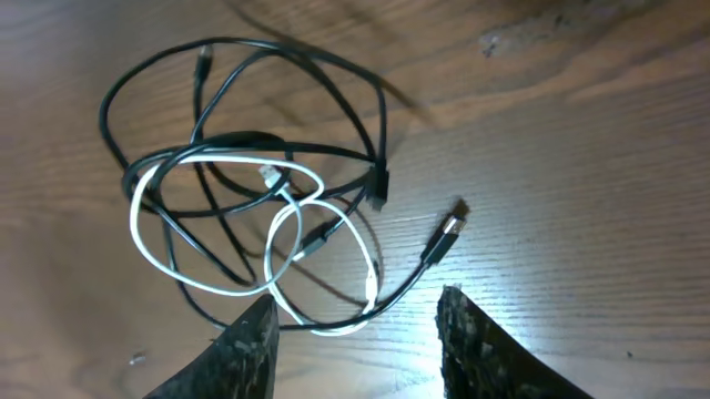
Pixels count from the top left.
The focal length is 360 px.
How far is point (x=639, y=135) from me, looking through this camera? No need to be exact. Around 19 cm.
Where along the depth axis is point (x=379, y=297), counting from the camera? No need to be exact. Around 28 cm.
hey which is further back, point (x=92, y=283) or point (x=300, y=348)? Point (x=92, y=283).
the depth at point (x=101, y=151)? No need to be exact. Around 37 cm.
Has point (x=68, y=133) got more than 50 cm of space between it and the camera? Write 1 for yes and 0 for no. 0
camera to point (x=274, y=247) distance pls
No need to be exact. Around 31 cm.
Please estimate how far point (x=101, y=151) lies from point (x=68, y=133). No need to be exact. Around 5 cm.
